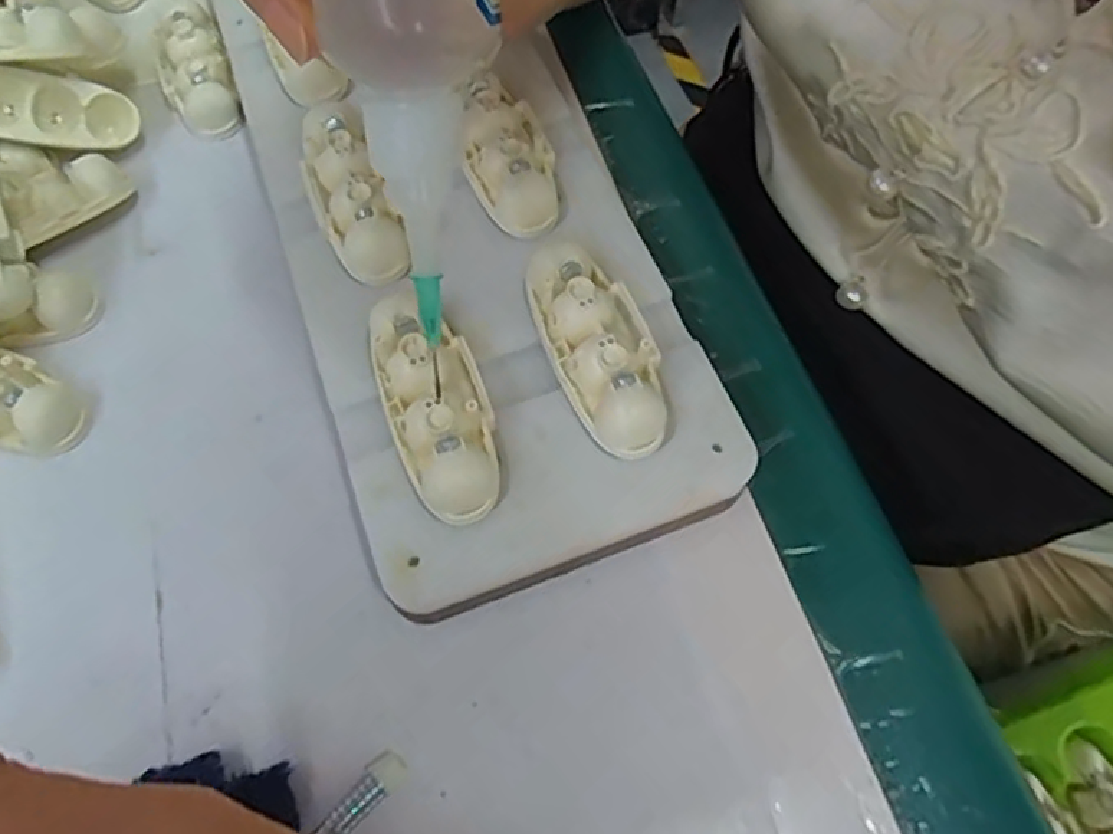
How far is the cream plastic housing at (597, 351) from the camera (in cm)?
21.4
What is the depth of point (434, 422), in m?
0.199
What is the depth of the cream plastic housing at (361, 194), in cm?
24.0
